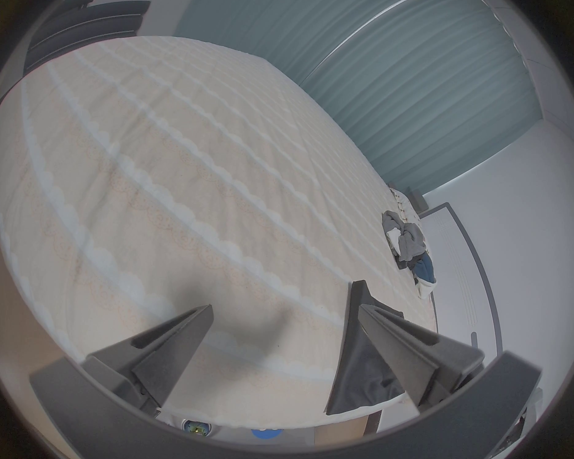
Tell me how far into the scene the surface at (329, 91) sits, measured from the camera. [m]
1.084 m

Tell me how far into the scene the surface at (170, 306) sits, measured from the camera. [m]
0.095 m

Tell me how far into the scene the surface at (294, 128) sits, measured from the camera. [m]
0.389 m

Tell me how far into the scene the surface at (423, 228) sits, measured from the camera. [m]
1.232 m

Tell me how far into the scene the surface at (259, 206) sits, measured from the camera. [m]
0.200 m

Tell me how far into the scene the surface at (271, 358) sits, measured from the camera. [m]
0.124 m

Let me know the depth of the surface at (204, 211). [m]
0.149 m

